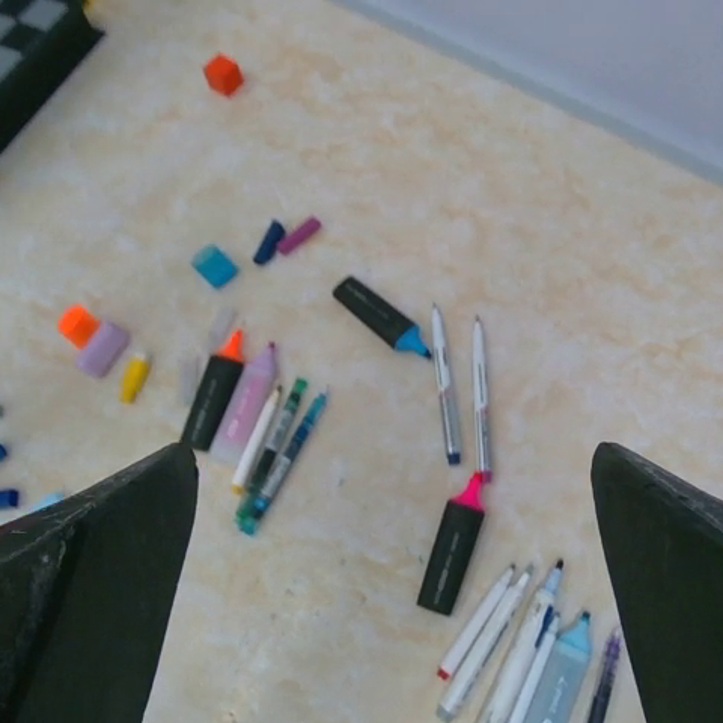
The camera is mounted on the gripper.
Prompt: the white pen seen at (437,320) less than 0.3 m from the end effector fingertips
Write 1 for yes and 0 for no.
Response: 0

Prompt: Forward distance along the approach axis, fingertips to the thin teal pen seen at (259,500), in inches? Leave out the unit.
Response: 5.7

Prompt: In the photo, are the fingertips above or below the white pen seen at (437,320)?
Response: below

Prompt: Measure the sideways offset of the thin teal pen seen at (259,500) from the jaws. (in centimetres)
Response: left: 10.4

